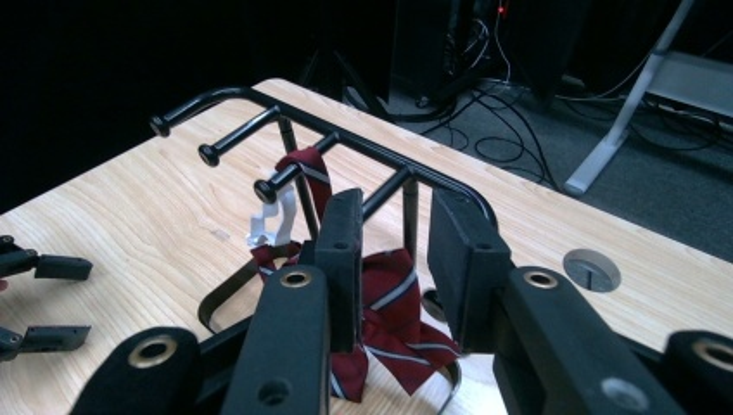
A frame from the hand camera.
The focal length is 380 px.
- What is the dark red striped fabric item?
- A necktie
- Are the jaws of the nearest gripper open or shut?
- Open
- what is distance of the grey round grommet at (x=592, y=268) to the camera
Give it in meters. Answer in JSON.
- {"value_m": 0.362}
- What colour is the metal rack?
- The metal rack is black.
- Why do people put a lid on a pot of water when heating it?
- A lid traps heat and steam, so the water boils sooner.
